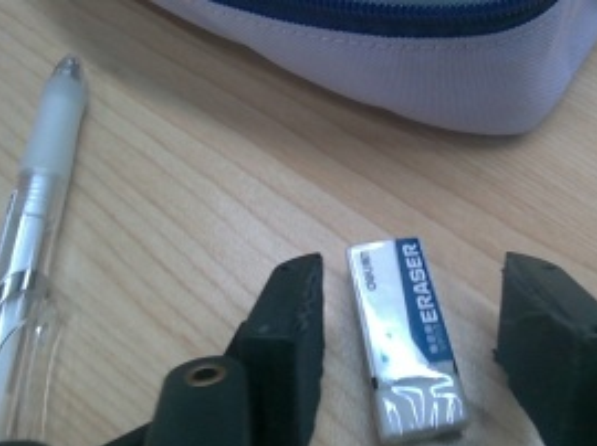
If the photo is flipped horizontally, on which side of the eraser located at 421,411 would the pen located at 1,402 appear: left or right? right
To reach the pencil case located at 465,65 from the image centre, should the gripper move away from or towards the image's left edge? away from
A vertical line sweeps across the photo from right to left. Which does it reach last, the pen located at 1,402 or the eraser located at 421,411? the pen
